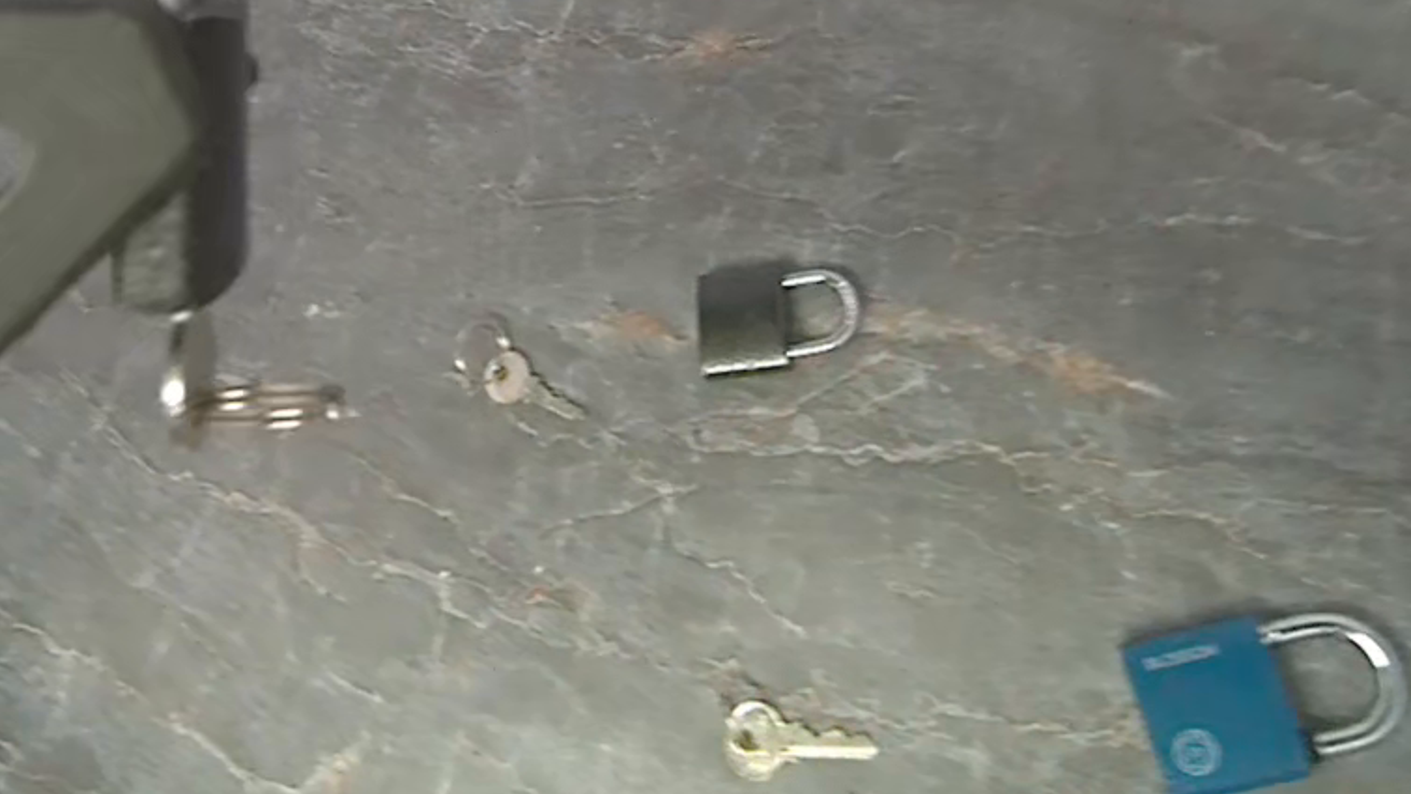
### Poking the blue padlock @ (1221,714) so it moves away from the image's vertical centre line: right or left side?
left

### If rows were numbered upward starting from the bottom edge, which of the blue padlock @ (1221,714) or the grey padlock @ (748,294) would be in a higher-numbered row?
the grey padlock

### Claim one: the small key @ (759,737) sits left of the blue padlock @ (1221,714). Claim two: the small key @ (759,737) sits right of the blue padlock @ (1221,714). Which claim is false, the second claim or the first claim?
the second claim

